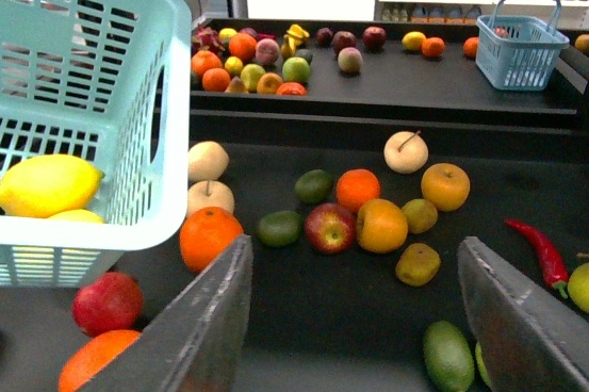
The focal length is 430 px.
How far must the fingertips go to be at the lemon @ (45, 185)?
(A) 81.0 centimetres (B) 22.5 centimetres (C) 42.7 centimetres (D) 153.5 centimetres
-> C
